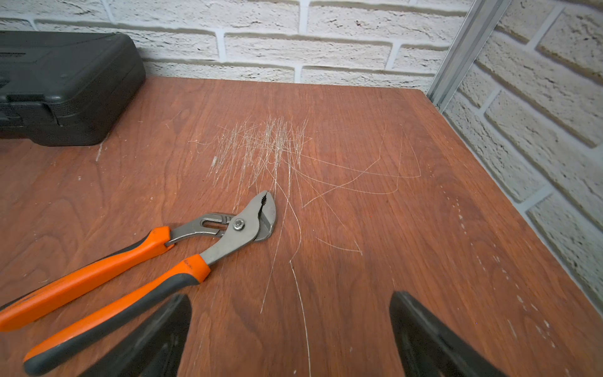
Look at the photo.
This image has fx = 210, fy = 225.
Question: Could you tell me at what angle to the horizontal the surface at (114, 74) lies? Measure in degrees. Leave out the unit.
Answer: 87

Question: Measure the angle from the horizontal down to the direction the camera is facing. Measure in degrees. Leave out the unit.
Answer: 49

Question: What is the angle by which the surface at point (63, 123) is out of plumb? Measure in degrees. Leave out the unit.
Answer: 2

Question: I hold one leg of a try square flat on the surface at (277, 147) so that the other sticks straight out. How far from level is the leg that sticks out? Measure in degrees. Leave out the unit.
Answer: 90

